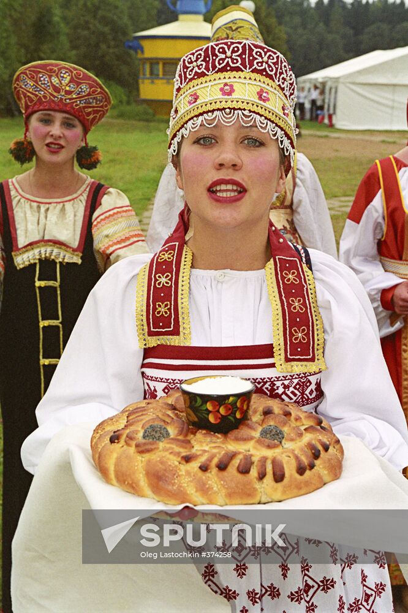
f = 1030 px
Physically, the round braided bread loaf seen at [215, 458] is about 0.34 m in length.
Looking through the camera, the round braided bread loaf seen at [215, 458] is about 1.38 m away.
